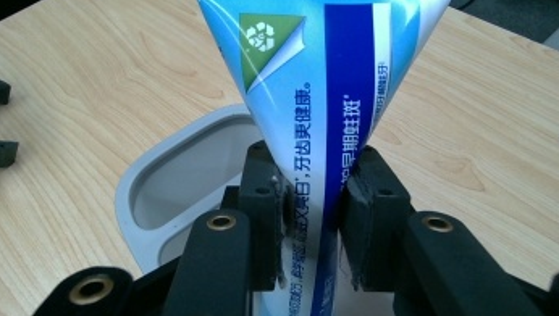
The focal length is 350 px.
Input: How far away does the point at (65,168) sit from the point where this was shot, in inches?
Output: 11 in
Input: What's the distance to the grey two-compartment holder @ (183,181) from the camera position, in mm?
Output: 156 mm
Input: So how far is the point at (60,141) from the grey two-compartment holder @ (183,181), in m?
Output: 0.21 m
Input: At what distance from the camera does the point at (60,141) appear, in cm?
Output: 30 cm
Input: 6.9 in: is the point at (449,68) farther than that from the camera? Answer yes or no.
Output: yes
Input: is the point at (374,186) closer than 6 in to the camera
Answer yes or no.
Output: yes
